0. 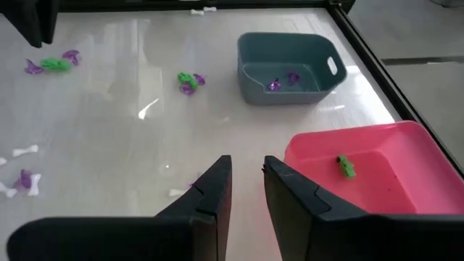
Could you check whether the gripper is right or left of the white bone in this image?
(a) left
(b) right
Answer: (b) right
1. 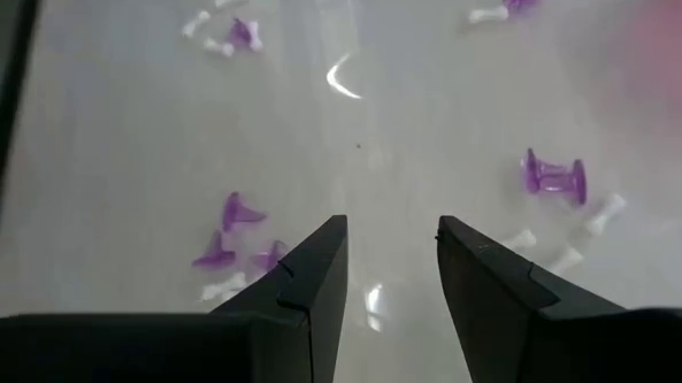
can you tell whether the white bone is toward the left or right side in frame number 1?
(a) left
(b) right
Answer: (b) right
